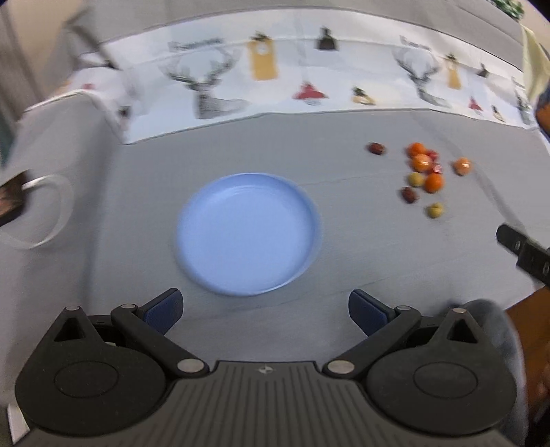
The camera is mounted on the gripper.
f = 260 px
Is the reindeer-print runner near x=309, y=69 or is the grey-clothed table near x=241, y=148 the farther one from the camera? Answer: The reindeer-print runner.
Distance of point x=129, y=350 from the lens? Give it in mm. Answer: 60mm.
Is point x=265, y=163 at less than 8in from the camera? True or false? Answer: False.
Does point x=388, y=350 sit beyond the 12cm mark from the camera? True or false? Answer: False.
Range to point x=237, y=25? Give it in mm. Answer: 463mm.
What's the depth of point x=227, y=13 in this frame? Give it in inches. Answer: 17.3in.
